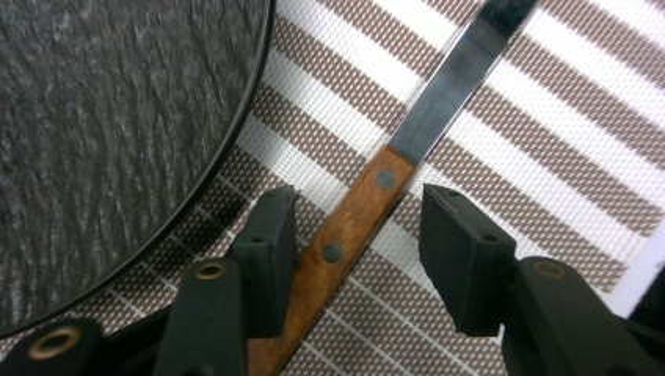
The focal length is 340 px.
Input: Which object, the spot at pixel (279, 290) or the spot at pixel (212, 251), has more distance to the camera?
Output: The spot at pixel (212, 251).
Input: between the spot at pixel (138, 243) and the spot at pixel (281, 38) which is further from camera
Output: The spot at pixel (281, 38).
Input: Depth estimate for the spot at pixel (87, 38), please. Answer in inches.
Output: 4.5 inches.
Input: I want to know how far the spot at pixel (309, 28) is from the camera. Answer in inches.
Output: 4.8 inches.
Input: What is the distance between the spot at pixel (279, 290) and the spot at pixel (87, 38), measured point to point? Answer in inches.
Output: 4.4 inches.
